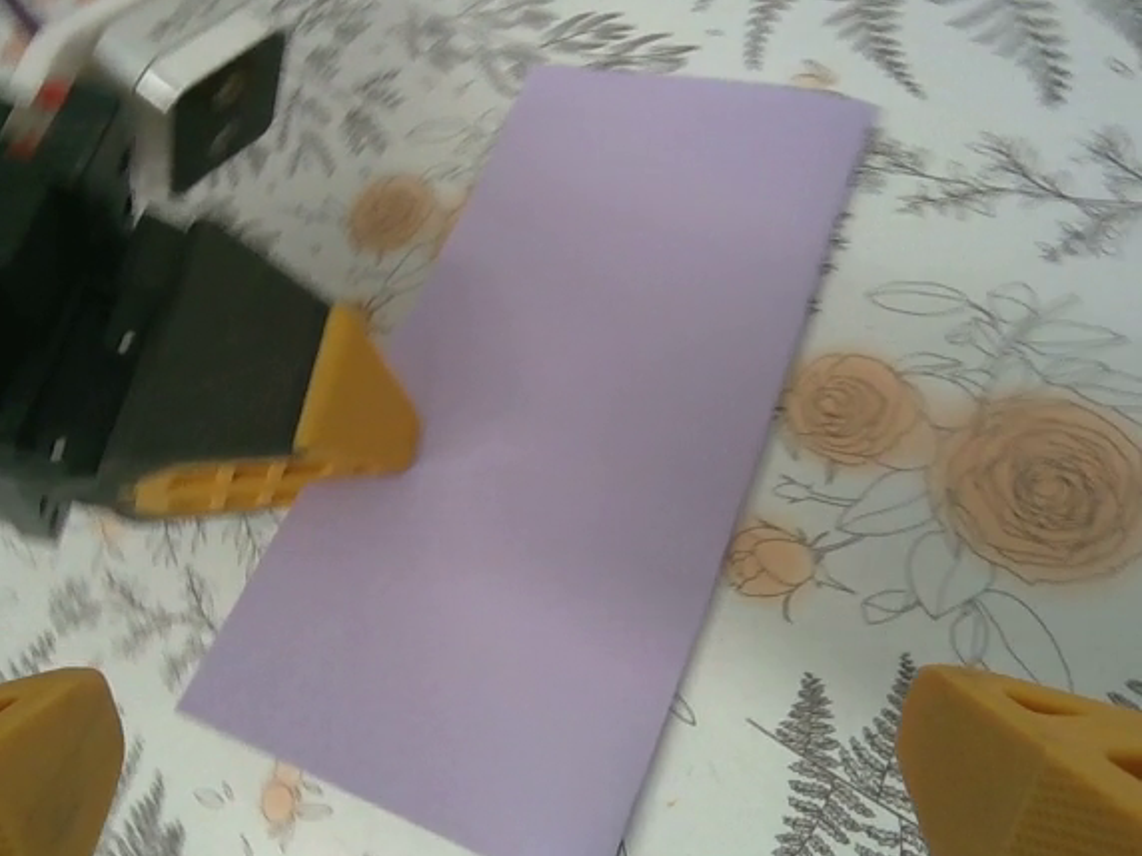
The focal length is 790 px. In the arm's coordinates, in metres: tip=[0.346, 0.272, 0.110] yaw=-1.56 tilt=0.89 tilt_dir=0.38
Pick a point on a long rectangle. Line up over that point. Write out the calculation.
Long rectangle: pixel (564, 523)
Going straight down, the gripper lands at: (679, 707)
Gap right in the picture ≈ -0.025 m
Gap up in the picture ≈ 0.043 m
Picture right, in the arm's axes = (cos(yaw), sin(yaw)) = (cos(-1.56), sin(-1.56)) = (0.011, -1.000)
Picture up, in the arm's axes = (-sin(yaw), cos(yaw)) = (1.000, 0.011)
Move = gap right × picture right + gap up × picture up = -0.025 × (0.011, -1.000) + 0.043 × (1.000, 0.011) = (0.043, 0.025) m
Goal = tip + move = (0.346, 0.272) + (0.043, 0.025) = (0.389, 0.297) m
Distance to move = √(0.043² + 0.025²) = 0.050 m
Lined up before moving (within 0.02 m)? 0.050 ≥ 0.02, so no
